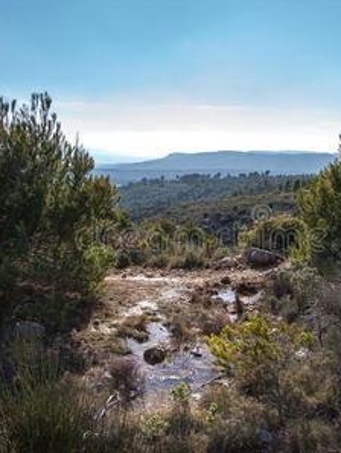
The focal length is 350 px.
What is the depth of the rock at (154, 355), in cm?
527.3
